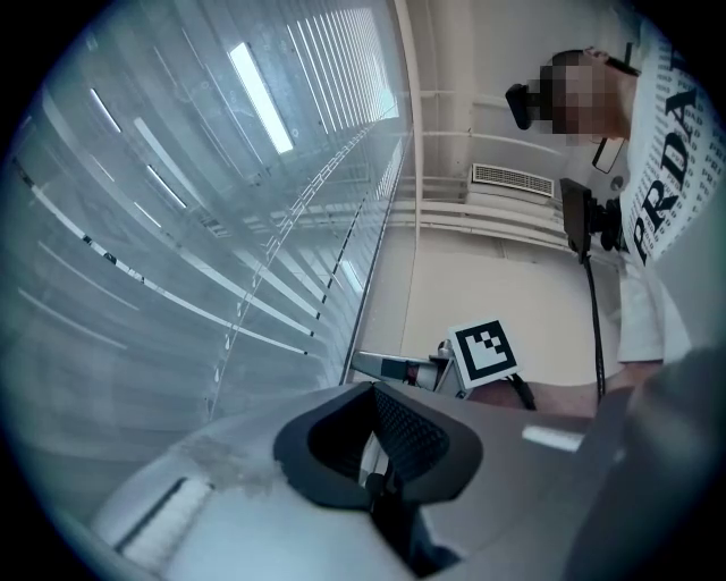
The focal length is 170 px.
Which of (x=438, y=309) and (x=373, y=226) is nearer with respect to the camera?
(x=373, y=226)

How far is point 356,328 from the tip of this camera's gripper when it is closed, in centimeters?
14.3

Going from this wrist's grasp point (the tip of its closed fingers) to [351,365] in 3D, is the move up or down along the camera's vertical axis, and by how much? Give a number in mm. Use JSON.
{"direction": "down", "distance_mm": 52}

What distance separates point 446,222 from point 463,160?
2.912 ft

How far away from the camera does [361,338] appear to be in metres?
0.263

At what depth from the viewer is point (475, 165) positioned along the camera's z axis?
1.277m

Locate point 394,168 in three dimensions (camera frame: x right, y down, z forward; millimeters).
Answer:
(77, -337, 407)

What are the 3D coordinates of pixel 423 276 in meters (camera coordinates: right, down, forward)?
(0.609, -0.157, 1.757)

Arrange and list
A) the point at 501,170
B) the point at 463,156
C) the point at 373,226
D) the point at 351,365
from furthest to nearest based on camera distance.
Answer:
the point at 463,156, the point at 501,170, the point at 373,226, the point at 351,365

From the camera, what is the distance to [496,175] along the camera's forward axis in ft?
4.107

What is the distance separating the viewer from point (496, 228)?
1536mm

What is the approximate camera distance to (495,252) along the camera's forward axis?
1839 mm

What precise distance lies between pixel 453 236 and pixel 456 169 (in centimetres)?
85.7

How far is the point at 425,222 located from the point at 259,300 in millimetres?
1955

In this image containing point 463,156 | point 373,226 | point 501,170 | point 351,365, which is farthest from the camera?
point 463,156

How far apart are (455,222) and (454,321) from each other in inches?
41.05

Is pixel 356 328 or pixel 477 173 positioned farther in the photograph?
pixel 477 173

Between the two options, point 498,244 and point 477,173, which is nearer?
point 477,173

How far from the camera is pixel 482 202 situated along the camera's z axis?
148.6 cm

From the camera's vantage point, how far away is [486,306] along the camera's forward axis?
1.512m

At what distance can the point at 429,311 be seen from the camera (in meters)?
1.552

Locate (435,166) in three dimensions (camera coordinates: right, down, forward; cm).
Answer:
(85.6, -155.9, 177.1)

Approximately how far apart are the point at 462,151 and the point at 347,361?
8.001ft

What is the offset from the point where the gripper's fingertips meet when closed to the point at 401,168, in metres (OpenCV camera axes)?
(0.101, -0.439, 0.355)

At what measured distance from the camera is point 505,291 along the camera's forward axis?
5.140ft

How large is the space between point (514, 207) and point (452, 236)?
0.826 metres
